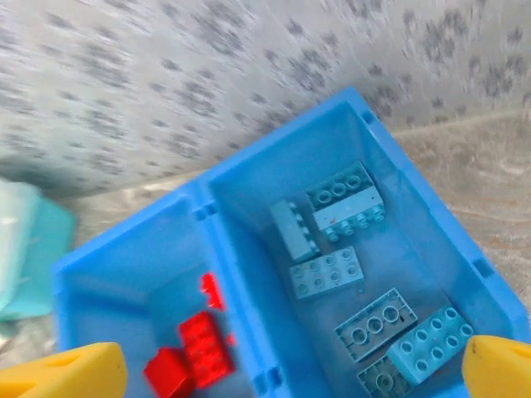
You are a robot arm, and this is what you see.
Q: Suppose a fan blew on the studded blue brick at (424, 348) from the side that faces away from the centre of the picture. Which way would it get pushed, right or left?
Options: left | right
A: left
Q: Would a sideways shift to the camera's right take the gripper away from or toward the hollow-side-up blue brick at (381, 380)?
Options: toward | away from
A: toward
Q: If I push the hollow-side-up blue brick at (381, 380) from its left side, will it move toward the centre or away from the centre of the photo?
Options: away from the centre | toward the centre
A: away from the centre
